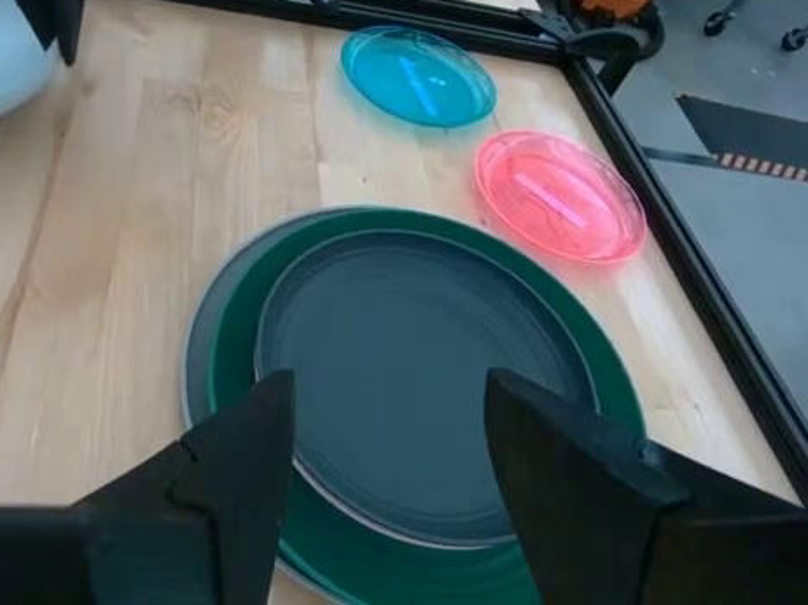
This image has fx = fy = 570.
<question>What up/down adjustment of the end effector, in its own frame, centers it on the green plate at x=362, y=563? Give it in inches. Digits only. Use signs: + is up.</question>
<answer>-5.5</answer>
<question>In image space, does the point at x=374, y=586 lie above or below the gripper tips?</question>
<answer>below</answer>
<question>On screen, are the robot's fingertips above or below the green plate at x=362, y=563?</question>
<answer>above</answer>
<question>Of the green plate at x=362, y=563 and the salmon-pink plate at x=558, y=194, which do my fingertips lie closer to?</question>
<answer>green plate</answer>
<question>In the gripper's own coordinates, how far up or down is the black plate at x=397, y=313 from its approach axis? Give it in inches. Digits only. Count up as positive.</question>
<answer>-3.0</answer>
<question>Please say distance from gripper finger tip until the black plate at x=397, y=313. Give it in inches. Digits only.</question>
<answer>9.5</answer>
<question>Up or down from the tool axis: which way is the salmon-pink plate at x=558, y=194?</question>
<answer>down</answer>
